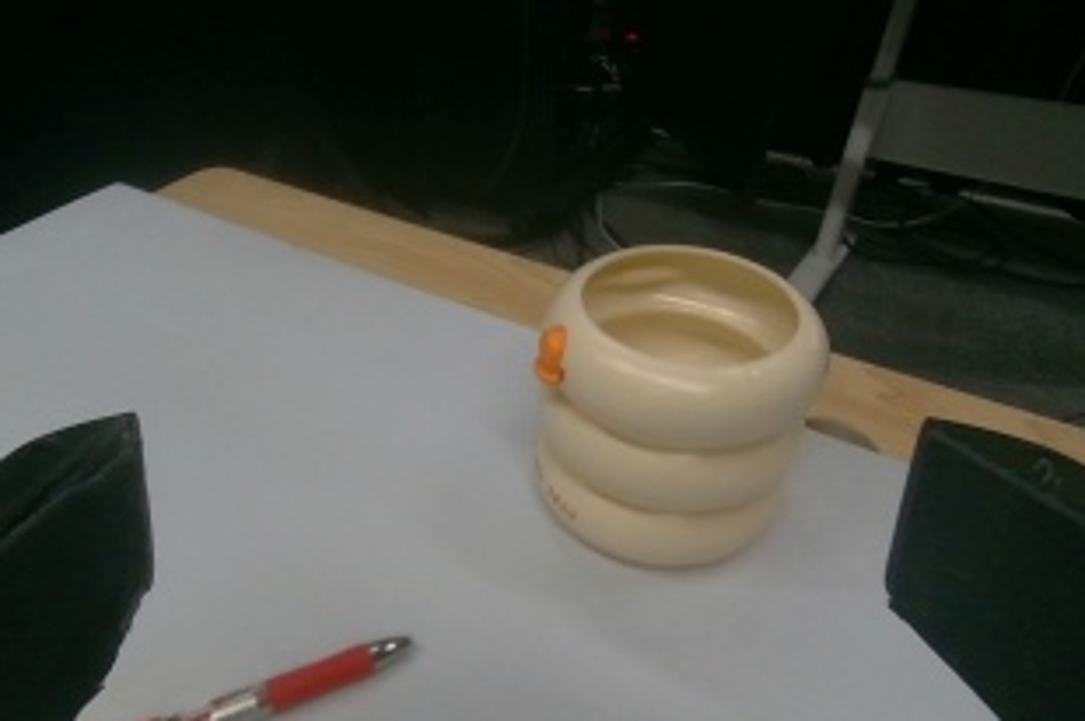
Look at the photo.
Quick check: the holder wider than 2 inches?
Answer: yes
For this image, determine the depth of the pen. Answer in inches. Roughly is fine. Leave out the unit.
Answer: 10
